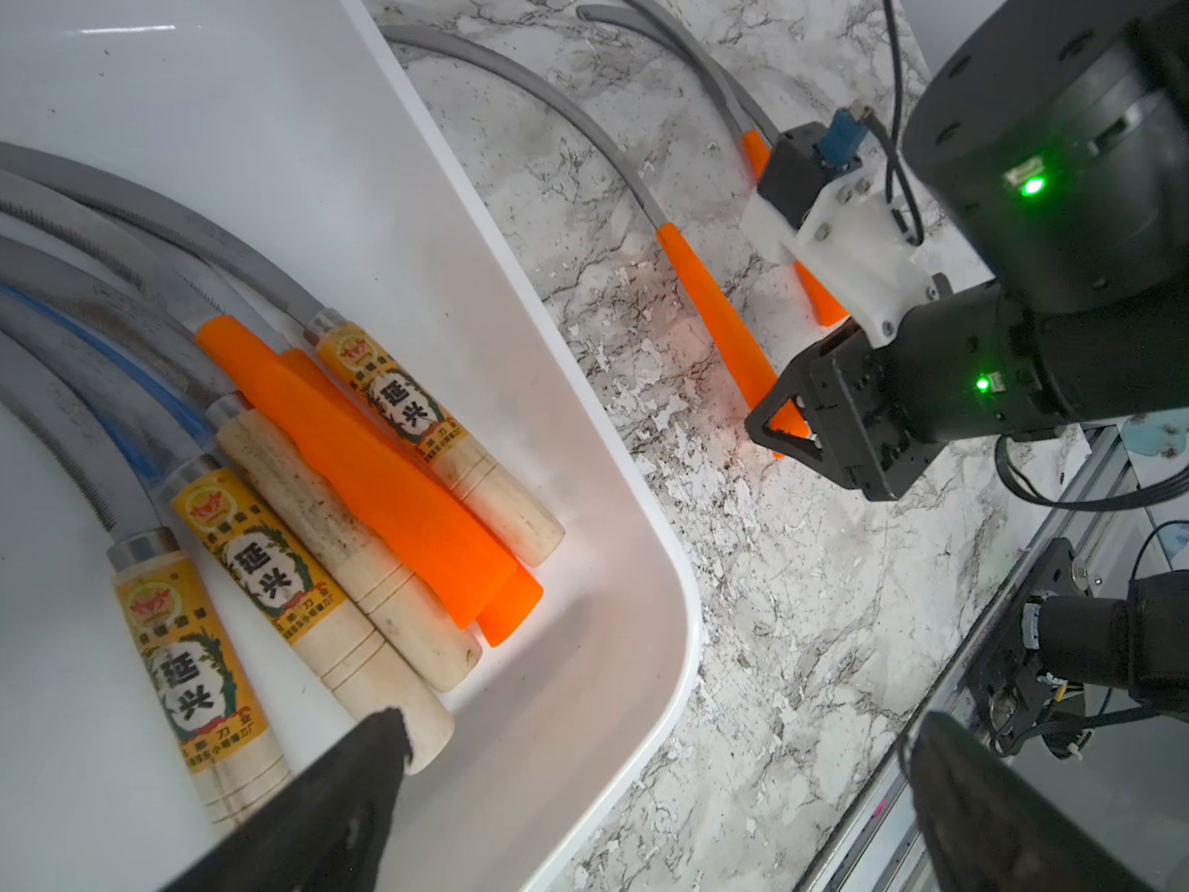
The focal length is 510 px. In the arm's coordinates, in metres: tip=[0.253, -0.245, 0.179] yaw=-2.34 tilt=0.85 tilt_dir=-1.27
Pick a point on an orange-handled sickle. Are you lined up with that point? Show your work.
Orange-handled sickle: pixel (415, 515)
Where the gripper would land, going straight down: (483, 649)
Error right in the image ≈ -0.034 m
Error up in the image ≈ 0.049 m
Image right, in the arm's axes = (cos(yaw), sin(yaw)) = (cos(-2.34), sin(-2.34)) = (-0.696, -0.718)
Image up, in the arm's axes = (-sin(yaw), cos(yaw)) = (0.718, -0.696)
Move = error right × image right + error up × image up = -0.034 × (-0.696, -0.718) + 0.049 × (0.718, -0.696) = (0.059, -0.010) m
New position = tip + move = (0.253, -0.245) + (0.059, -0.010) = (0.312, -0.255) m
Distance to move = √(0.059² + (-0.010)²) = 0.060 m
Lined up (within 0.02 m)? 0.060 ≥ 0.02, so no
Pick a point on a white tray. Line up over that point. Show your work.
White tray: pixel (232, 88)
Where the gripper would land, going straight down: (483, 649)
Error right in the image ≈ -0.124 m
Error up in the image ≈ 0.221 m
Image right, in the arm's axes = (cos(yaw), sin(yaw)) = (cos(-2.34), sin(-2.34)) = (-0.696, -0.718)
Image up, in the arm's axes = (-sin(yaw), cos(yaw)) = (0.718, -0.696)
Move = error right × image right + error up × image up = -0.124 × (-0.696, -0.718) + 0.221 × (0.718, -0.696) = (0.245, -0.065) m
New position = tip + move = (0.253, -0.245) + (0.245, -0.065) = (0.498, -0.310) m
Distance to move = √(0.245² + (-0.065)²) = 0.253 m
Lined up before moving (within 0.02 m)? 0.253 ≥ 0.02, so no
